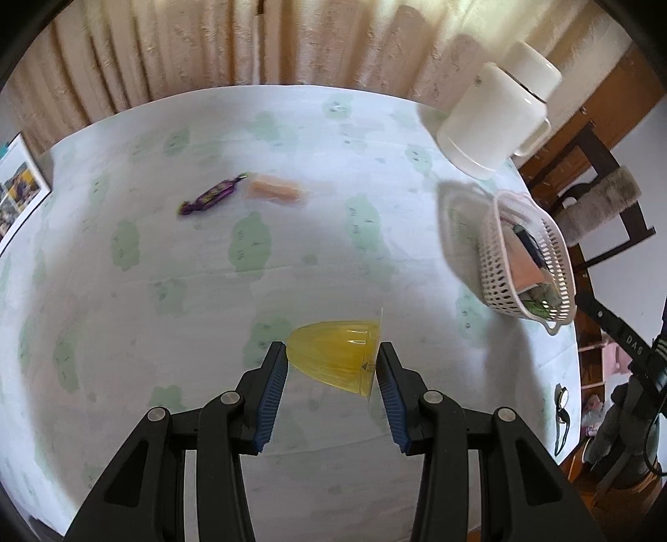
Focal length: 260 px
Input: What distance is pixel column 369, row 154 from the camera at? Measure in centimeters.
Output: 31.3 cm.
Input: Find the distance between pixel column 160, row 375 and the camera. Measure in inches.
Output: 7.4 in.
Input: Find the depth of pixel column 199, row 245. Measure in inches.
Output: 9.2 in.
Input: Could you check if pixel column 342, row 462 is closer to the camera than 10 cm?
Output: No.
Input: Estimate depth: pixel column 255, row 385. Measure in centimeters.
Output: 8.2 cm.
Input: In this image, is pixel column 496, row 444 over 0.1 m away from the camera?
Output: No.
